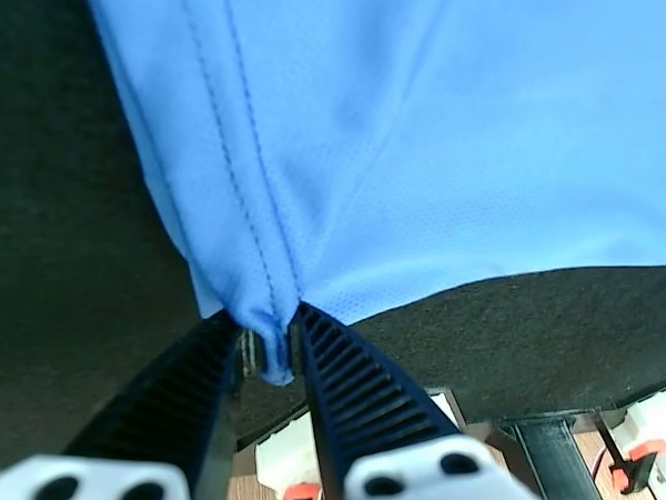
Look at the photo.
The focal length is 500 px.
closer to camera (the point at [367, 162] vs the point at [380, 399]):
The point at [380, 399].
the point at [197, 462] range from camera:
3.2 inches.
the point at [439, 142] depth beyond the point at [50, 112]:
0.9 inches.
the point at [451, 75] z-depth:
4.9 inches.
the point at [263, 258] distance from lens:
4.8 inches.
